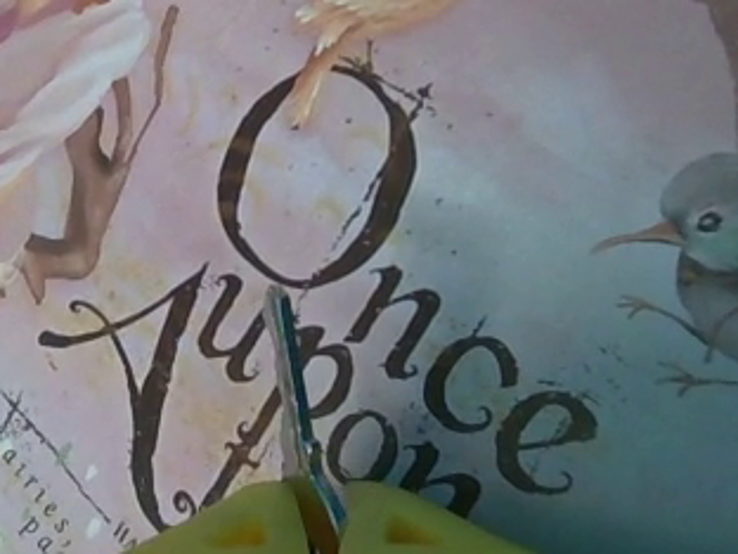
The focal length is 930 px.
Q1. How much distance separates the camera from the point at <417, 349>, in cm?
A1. 9.7 cm

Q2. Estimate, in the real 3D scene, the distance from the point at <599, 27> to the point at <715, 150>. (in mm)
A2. 17 mm

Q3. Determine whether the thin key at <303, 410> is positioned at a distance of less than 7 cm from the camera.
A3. nope

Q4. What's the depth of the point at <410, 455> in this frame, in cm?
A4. 9.6 cm

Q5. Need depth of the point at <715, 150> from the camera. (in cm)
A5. 8.6 cm

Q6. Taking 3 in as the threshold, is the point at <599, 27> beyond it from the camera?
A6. yep

